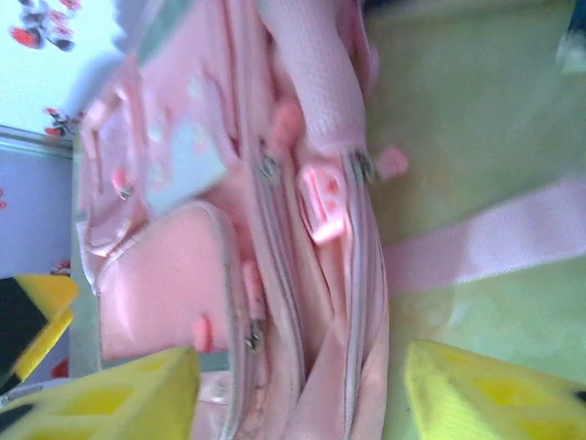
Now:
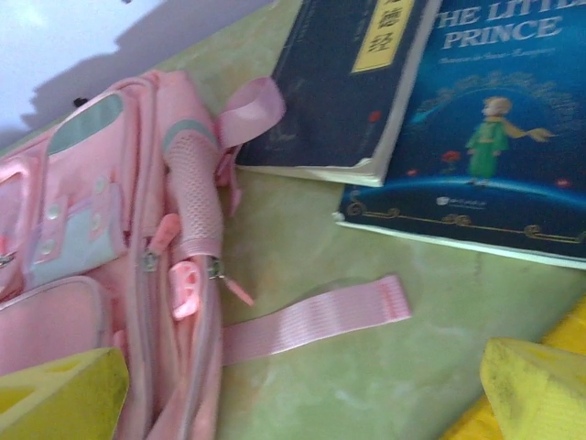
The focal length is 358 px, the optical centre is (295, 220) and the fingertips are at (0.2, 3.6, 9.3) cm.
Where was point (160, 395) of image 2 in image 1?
[310, 340]
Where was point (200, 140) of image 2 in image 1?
out of view
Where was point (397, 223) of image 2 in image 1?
out of view
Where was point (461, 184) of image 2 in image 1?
out of view
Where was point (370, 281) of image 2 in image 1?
out of view
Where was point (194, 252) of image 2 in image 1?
[328, 150]
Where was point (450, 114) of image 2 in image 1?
out of view
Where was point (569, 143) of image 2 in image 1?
out of view
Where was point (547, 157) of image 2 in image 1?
out of view
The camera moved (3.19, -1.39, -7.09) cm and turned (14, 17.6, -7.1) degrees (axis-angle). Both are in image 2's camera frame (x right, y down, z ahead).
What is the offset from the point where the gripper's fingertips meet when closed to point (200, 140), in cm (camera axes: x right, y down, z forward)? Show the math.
Match in image 1: out of view, so can't triangulate
Depth by eye ~ 25.0 cm
Right of the camera = (x - centre x) * depth / focal length = (200 - 295) * 25.0 / 358 = -6.6 cm
Down from the camera = (y - centre y) * depth / focal length = (140 - 220) * 25.0 / 358 = -5.6 cm
Offset = (right, down, depth) - fingertips = (-6.6, -5.6, 25.0) - (0.2, 3.6, 9.3) = (-6.8, -9.2, 15.7) cm
Would closing now pinch that exact spot? no
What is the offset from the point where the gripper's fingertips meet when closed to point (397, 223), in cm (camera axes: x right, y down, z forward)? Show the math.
Match in image 1: out of view, so can't triangulate
Depth by eye ~ 21.3 cm
Right of the camera = (x - centre x) * depth / focal length = (397 - 295) * 21.3 / 358 = 6.1 cm
Down from the camera = (y - centre y) * depth / focal length = (223 - 220) * 21.3 / 358 = 0.2 cm
Offset = (right, down, depth) - fingertips = (6.1, 0.2, 21.3) - (0.2, 3.6, 9.3) = (5.9, -3.4, 12.0) cm
Would closing now pinch that exact spot? no
